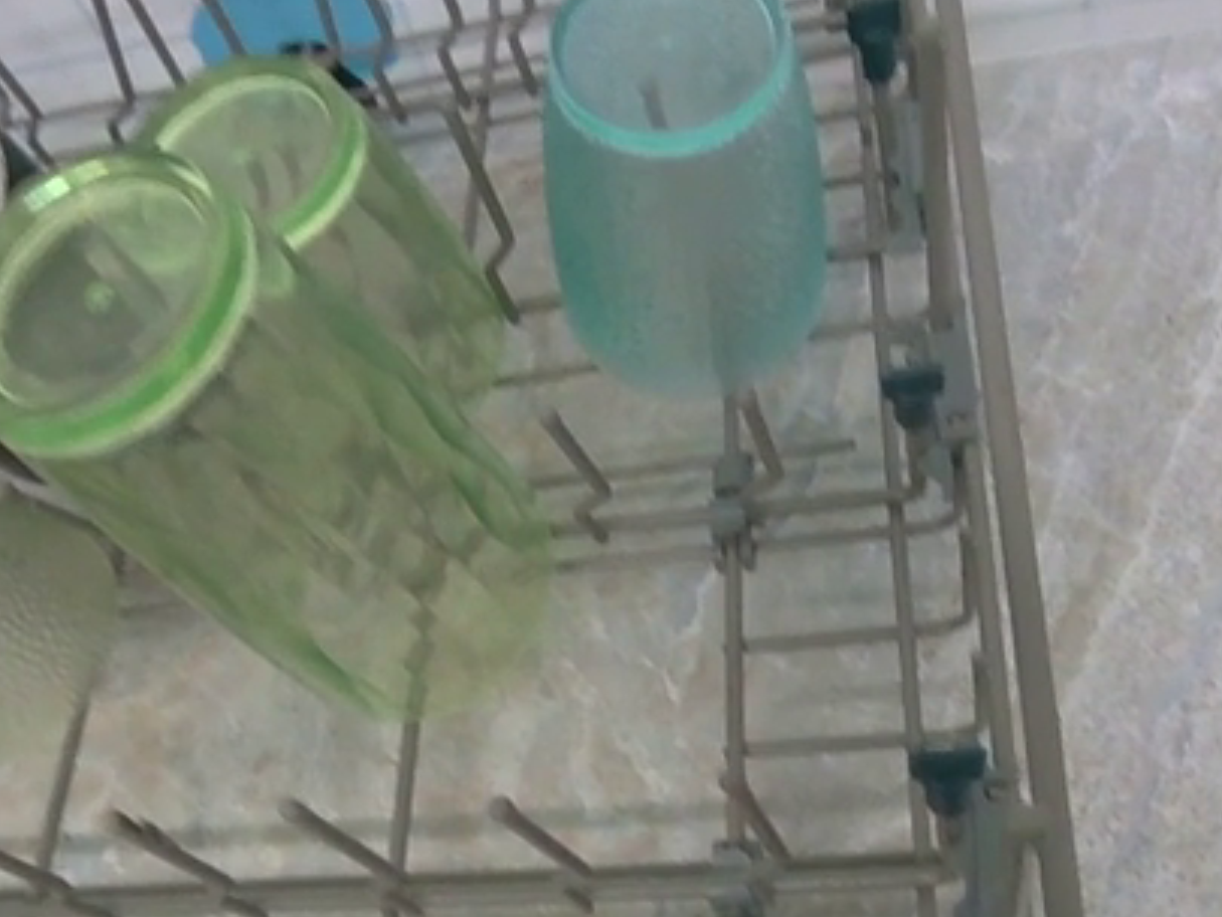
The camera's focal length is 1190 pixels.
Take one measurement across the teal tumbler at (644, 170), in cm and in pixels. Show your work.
Physical size ≈ 6.4 cm
Edges: (548, 177), (819, 159)
Size in the image = √((819 - 548)² + (177 - 159)²) = 272 px
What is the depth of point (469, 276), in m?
0.339
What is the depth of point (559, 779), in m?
0.339
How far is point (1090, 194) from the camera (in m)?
0.388
